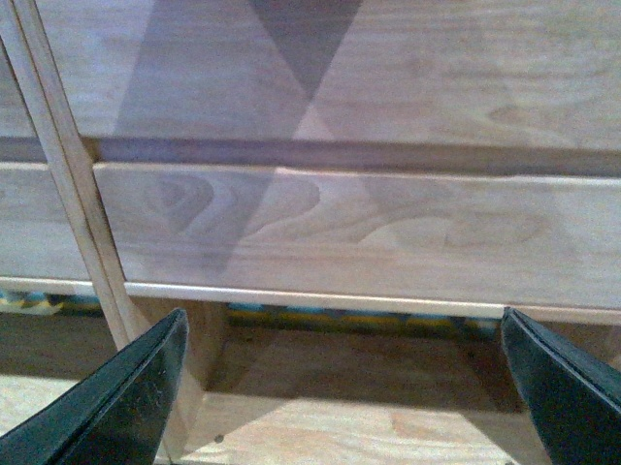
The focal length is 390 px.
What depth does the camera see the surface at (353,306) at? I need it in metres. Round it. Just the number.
0.43
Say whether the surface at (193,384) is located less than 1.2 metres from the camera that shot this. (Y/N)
Y
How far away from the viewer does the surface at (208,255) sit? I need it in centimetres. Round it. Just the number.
41
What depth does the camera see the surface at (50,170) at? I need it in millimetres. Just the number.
369
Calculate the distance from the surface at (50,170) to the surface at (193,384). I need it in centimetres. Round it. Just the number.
41
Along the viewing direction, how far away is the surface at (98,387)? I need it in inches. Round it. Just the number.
3
